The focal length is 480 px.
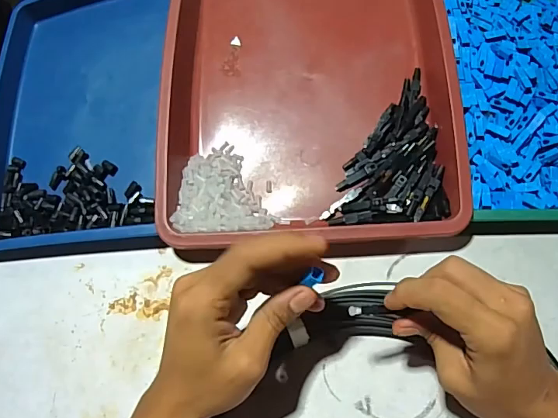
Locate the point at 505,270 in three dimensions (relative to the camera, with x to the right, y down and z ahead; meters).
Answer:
(0.199, 0.050, 0.385)

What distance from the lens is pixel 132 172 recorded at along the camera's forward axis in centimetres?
46.0

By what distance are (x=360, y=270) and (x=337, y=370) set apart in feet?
0.295

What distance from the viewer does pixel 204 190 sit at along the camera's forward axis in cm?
42.9

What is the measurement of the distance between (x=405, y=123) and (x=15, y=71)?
0.450m

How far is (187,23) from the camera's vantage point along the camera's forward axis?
462mm

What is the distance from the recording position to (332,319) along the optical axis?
36.1cm

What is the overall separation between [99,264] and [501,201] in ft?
1.233

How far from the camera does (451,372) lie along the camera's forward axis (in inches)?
10.34

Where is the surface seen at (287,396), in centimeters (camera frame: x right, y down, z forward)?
(0.5, 14.0, 34.0)

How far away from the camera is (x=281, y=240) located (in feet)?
0.840

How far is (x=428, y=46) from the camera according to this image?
438 mm

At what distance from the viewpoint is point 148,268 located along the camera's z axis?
42.4 cm

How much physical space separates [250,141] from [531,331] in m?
0.307

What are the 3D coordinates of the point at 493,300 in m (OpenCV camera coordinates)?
(0.120, 0.049, 0.245)

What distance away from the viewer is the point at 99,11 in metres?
0.518
